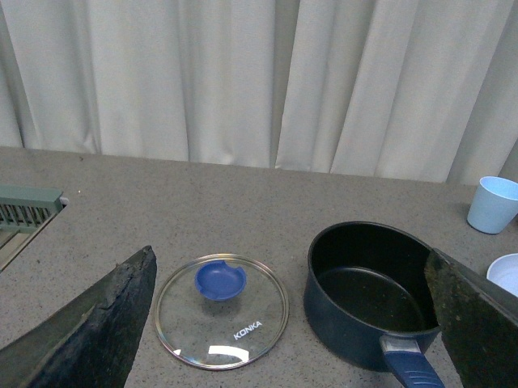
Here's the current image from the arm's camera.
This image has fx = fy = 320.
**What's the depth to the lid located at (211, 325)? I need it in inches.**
Looks like 15.2 in.

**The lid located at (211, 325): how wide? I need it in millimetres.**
162 mm, roughly.

